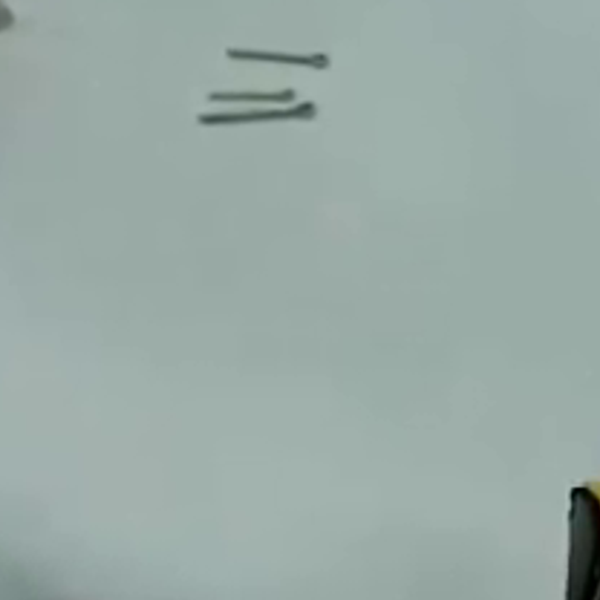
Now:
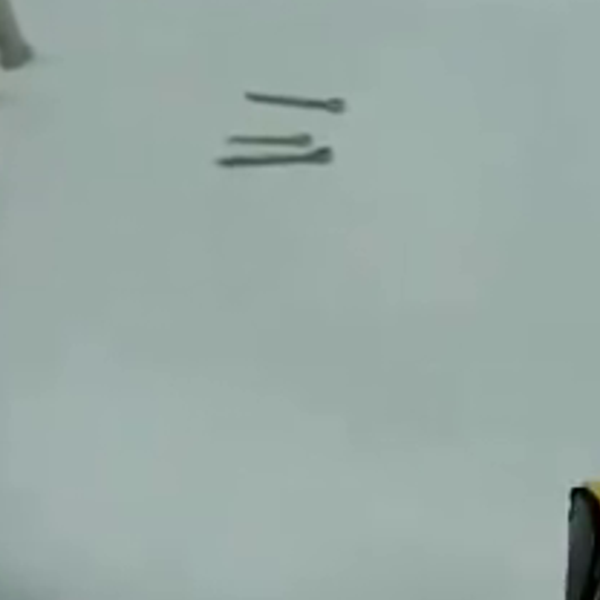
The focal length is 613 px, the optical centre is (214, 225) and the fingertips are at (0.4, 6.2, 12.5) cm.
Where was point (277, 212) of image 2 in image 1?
[259, 174]
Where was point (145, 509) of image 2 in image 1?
[136, 486]
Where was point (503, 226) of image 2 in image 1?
[493, 186]
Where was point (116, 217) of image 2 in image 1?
[96, 180]
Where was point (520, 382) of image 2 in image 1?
[510, 355]
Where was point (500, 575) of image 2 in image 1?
[495, 559]
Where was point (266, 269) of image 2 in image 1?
[249, 230]
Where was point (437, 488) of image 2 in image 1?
[426, 467]
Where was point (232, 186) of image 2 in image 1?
[213, 145]
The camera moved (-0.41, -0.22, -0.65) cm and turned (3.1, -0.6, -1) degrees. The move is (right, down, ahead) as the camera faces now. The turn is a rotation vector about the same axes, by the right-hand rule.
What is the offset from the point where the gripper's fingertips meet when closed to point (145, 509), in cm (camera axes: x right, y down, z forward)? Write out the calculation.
Match in image 1: (136, 486)
Lens distortion: too large to triangulate
Depth by eye ~ 18.5 cm
Right of the camera ~ -2.3 cm
Down from the camera ~ 9.3 cm
Offset = (right, down, depth) - fingertips = (-2.3, 9.3, 18.5) - (0.4, 6.2, 12.5) = (-2.7, 3.1, 6.0) cm
Would closing now pinch that exact spot? no
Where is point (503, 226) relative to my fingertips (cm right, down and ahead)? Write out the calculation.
Match in image 1: (493, 186)
Lens distortion: too large to triangulate
Depth by eye ~ 23.5 cm
Right of the camera ~ 12.0 cm
Down from the camera ~ 0.0 cm
Offset = (right, down, depth) - fingertips = (12.0, 0.0, 23.5) - (0.4, 6.2, 12.5) = (11.6, -6.2, 11.0) cm
Would closing now pinch that exact spot? no
